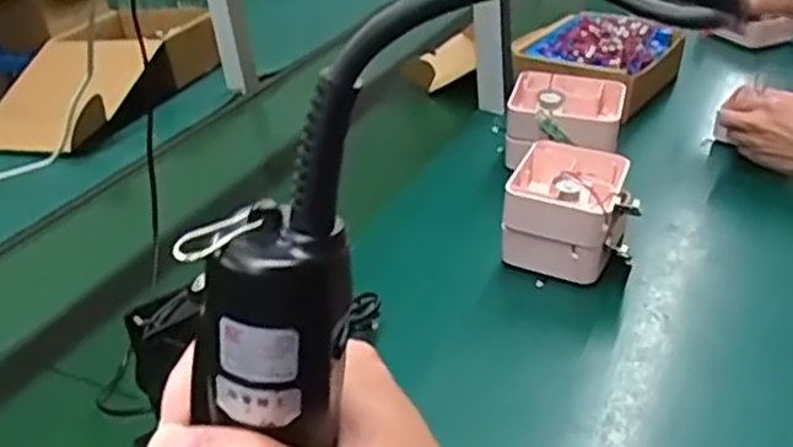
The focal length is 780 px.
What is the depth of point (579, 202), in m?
0.716
